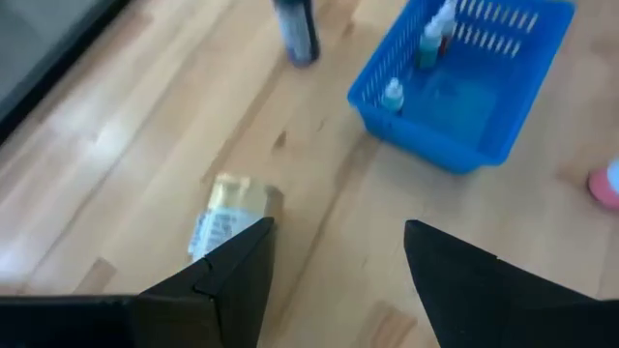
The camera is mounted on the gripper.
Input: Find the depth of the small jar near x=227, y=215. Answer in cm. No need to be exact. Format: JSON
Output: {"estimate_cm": 20}
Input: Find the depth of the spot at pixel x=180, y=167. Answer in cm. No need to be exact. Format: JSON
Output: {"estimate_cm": 29}
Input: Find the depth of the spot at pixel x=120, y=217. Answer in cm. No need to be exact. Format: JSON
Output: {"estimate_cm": 28}
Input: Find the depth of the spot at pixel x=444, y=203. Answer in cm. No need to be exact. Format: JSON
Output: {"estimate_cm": 25}
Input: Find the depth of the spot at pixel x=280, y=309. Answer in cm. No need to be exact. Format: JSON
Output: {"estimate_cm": 23}
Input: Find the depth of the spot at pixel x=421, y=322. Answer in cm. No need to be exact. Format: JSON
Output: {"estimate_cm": 22}
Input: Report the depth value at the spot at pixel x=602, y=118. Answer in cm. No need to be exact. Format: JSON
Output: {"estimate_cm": 25}
